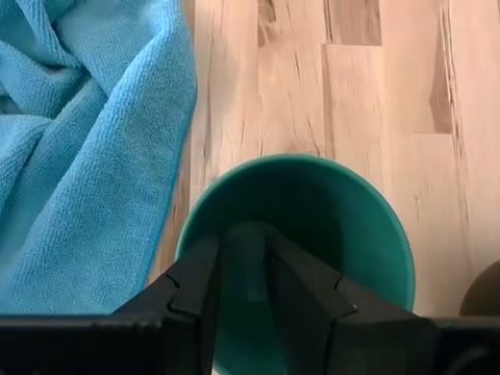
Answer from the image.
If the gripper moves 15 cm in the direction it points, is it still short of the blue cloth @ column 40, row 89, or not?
No
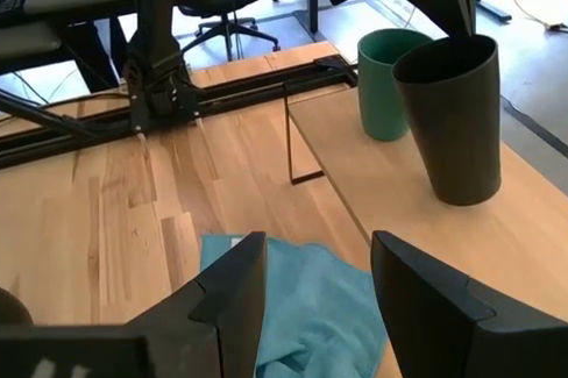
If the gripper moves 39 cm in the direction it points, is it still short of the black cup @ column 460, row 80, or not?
No
